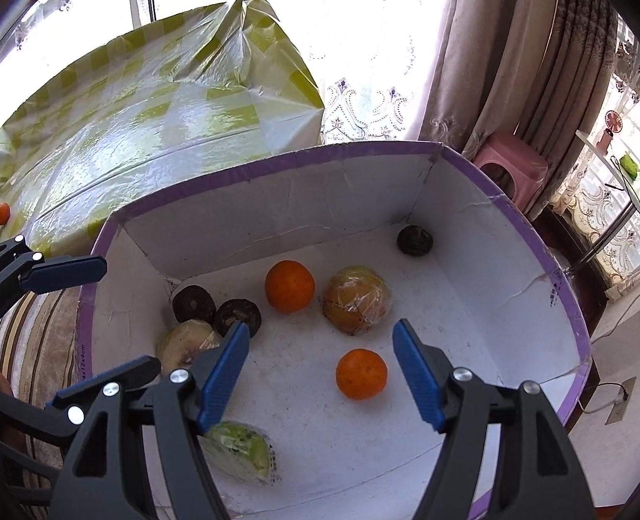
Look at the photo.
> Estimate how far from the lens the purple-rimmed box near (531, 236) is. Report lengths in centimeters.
15.6 centimeters
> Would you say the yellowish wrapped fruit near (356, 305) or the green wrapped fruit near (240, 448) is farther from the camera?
the yellowish wrapped fruit
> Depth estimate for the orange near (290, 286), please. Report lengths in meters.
0.209 meters
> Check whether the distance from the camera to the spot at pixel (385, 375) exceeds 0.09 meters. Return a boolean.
true
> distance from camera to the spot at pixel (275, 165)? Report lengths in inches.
7.1 inches
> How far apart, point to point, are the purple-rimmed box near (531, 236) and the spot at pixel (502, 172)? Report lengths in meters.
1.423 meters
